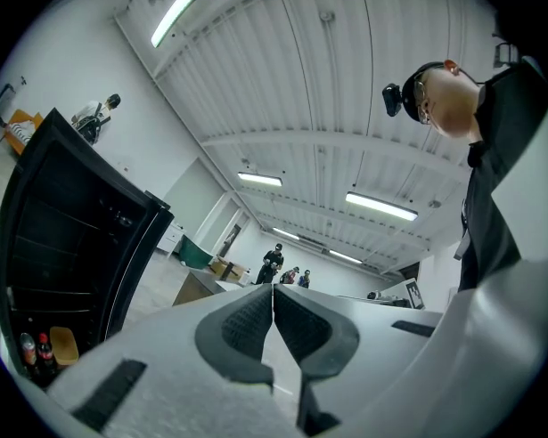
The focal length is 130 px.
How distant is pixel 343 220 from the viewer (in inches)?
116.34

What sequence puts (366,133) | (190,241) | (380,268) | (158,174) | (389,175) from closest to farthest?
(366,133)
(389,175)
(158,174)
(190,241)
(380,268)

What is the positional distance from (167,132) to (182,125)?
1.340ft

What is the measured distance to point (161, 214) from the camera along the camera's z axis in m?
0.33

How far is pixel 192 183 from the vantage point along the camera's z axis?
10.469ft

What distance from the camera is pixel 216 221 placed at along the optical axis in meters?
4.30

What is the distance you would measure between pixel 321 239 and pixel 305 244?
0.64 meters

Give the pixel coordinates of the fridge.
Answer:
(66, 231)

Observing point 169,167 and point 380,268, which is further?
point 380,268

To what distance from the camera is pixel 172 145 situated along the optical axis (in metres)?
2.35

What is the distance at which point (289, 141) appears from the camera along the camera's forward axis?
1.82 m

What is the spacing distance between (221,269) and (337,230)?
3.70 metres

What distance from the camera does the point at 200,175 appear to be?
3.33 metres

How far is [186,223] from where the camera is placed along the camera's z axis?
3373mm

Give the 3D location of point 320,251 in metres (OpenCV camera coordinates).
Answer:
(1.652, 1.159, 4.602)

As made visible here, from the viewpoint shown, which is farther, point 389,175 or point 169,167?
point 169,167

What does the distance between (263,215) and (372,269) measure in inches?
174.59

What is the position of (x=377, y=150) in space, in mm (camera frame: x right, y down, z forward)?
(1221, -803, 1270)
